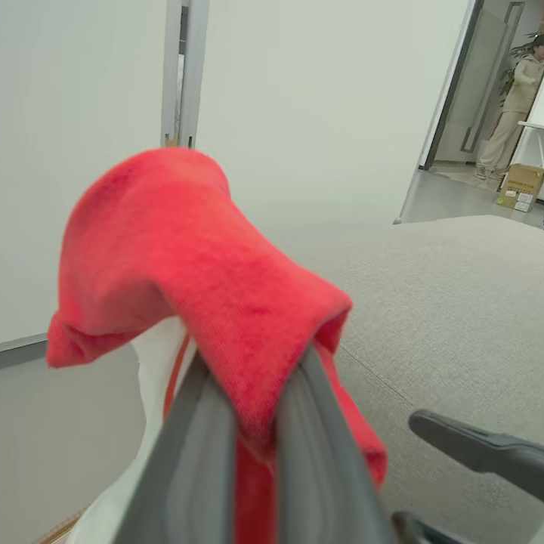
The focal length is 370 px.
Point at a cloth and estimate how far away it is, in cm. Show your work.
Pixel: (496, 149)
Endpoints: (489, 170), (513, 112)
Apparent size = √((513 − 489)² + (170 − 112)²) = 63 px
Actual size ≈ 60.5 cm
Distance from the camera = focal length × actual size / apparent size = 370 × 60.5 / 63 = 355.3 cm
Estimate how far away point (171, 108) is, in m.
0.76
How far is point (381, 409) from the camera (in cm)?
42.5
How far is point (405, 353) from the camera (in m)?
0.46
